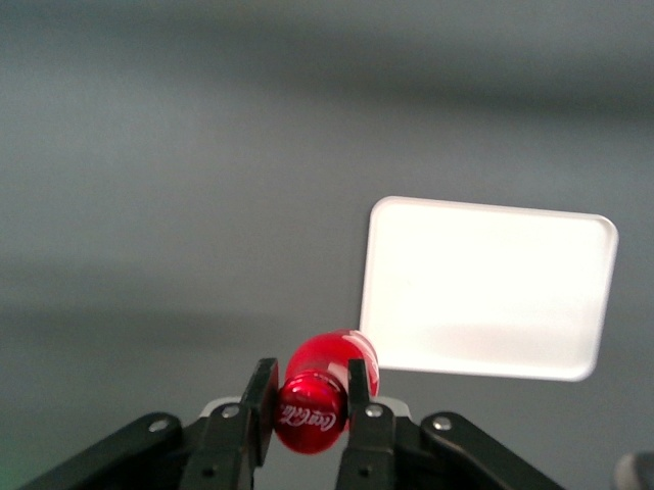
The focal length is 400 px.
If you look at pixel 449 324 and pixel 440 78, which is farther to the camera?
pixel 449 324

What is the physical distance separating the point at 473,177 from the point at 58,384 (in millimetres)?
734

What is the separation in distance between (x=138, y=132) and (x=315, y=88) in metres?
0.27

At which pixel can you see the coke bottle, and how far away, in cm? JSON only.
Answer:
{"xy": [318, 392], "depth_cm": 13.3}

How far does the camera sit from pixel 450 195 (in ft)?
1.96

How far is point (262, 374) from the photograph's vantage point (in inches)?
5.38

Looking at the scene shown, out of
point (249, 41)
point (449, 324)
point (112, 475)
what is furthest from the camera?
point (449, 324)

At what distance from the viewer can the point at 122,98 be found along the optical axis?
22.58 inches

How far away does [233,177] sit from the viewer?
1.936 feet

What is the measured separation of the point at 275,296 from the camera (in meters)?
0.61

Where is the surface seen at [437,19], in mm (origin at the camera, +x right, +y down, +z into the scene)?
(153, -327, 564)

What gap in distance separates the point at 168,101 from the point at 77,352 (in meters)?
0.42

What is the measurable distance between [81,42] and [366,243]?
0.51 m

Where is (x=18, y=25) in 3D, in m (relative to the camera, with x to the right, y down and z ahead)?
(-0.446, -0.315, 0.559)

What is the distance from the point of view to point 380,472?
0.08 metres

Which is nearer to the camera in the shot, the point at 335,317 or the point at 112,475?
the point at 112,475

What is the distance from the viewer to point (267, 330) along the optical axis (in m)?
0.62

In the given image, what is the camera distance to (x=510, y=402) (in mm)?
642
